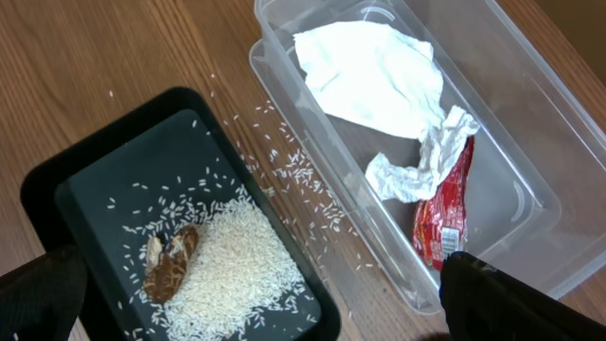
Aligning the TCP with the black tray at x=150, y=149 requires a shift to the left.
The distance from the fingertips to the red wrapper at x=439, y=232 is 12 in.
The black tray at x=150, y=149 lies ahead of the gripper tips, along the gripper axis, by 11 in.
